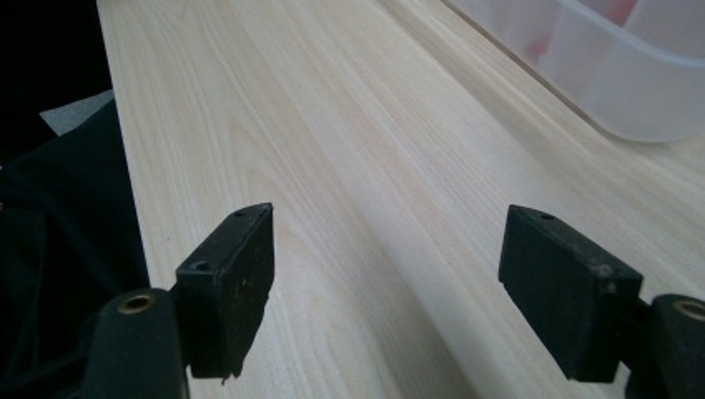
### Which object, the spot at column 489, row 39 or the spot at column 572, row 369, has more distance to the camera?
The spot at column 489, row 39

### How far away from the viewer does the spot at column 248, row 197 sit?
18.7 cm

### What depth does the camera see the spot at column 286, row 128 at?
20.4 cm

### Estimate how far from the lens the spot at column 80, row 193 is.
26.0 cm

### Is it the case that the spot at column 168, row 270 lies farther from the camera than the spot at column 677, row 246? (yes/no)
Yes

